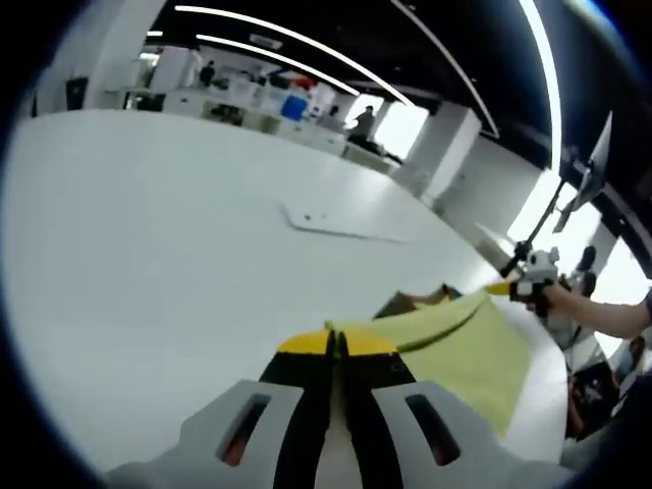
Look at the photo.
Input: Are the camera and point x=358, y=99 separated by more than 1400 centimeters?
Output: No.
